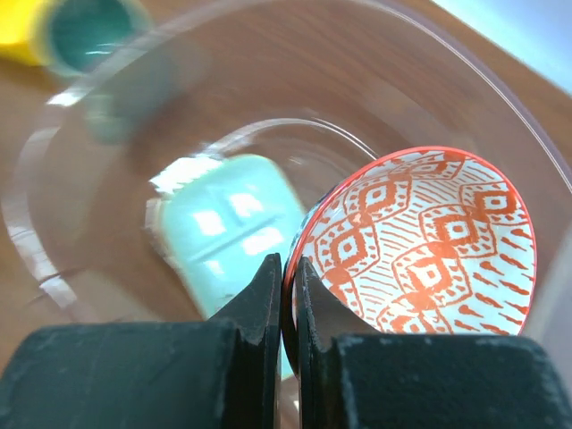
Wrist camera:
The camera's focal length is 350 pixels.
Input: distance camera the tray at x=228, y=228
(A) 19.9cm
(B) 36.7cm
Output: B
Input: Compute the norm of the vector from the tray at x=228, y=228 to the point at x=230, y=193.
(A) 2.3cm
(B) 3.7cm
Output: B
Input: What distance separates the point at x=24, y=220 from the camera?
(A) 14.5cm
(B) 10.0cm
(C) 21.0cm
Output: C
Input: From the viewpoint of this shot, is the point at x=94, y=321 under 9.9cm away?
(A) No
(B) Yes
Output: A
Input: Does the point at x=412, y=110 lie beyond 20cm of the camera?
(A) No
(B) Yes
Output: B
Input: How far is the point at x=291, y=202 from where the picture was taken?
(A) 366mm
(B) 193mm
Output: A
